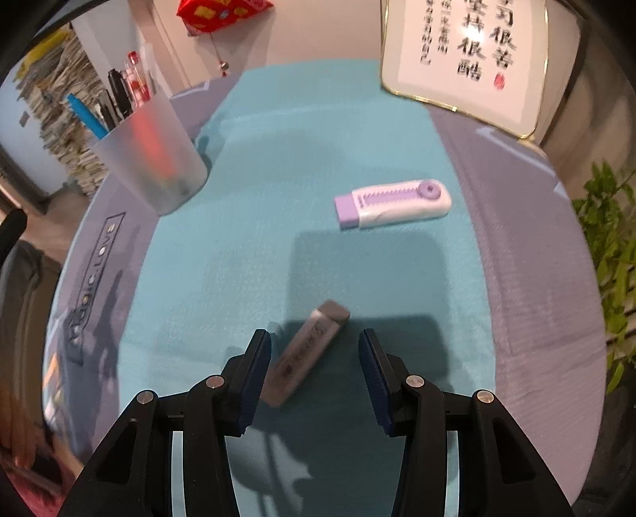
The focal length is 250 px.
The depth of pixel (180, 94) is 12 inches.
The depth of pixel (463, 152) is 7 inches.
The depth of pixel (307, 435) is 4 inches.
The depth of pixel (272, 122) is 8 inches.
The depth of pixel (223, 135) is 9 inches.
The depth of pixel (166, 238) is 7 inches.
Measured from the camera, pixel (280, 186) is 7 inches away.
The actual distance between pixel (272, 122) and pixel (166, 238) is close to 6 inches.
